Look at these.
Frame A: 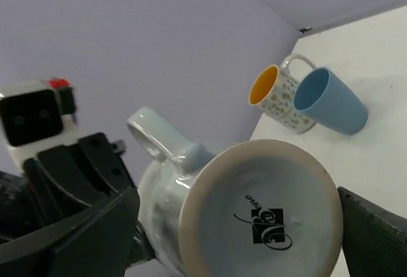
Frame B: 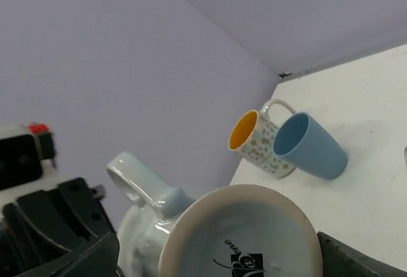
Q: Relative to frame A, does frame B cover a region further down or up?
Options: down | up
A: up
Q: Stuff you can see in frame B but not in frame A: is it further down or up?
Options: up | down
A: up
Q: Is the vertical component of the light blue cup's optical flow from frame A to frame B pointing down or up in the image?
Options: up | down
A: down
